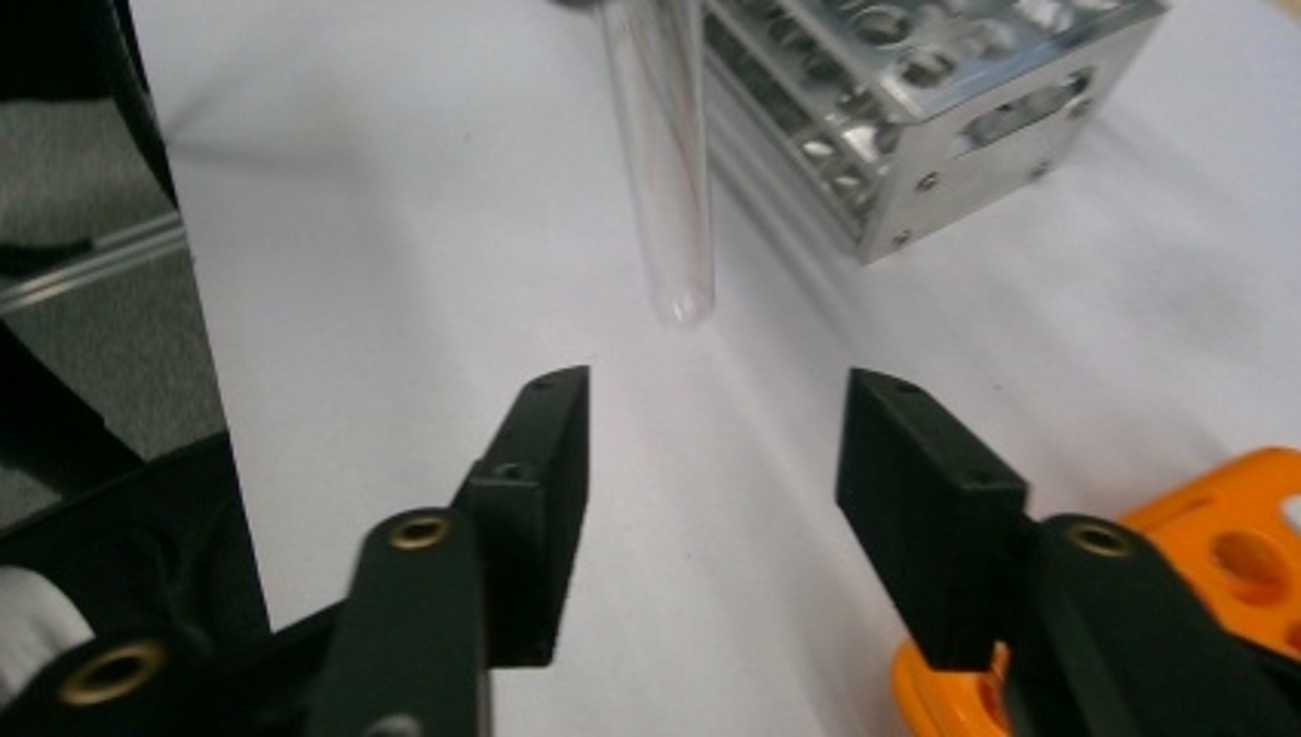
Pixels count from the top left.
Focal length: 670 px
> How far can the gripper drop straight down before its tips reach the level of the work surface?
4.7 inches
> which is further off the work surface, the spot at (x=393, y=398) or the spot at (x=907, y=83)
the spot at (x=907, y=83)
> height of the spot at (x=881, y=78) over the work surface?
2.9 inches
